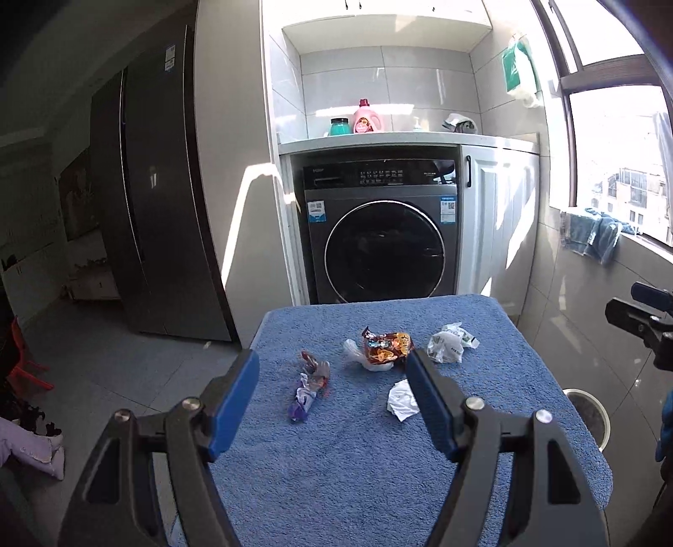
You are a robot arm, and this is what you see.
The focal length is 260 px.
The estimated depth of the surface at (211, 147) from the camera is 32.6 inches.
The range from the camera to the surface at (372, 110) is 48.2 inches.
The depth offset of the surface at (333, 330) relative to the brown snack wrapper seen at (387, 345) is 4.6 inches.
